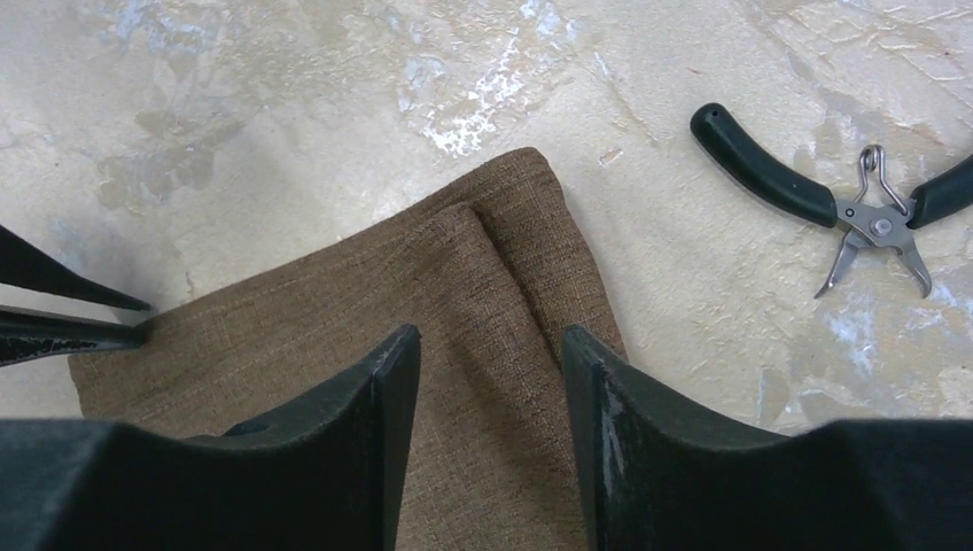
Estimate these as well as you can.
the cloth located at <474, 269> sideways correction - 0.6 centimetres to the left.
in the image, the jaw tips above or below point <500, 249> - Below.
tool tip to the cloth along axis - 3.8 centimetres.
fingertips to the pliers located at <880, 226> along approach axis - 3.4 centimetres.
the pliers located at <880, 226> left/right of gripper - Right.
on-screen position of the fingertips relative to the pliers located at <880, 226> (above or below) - Below.
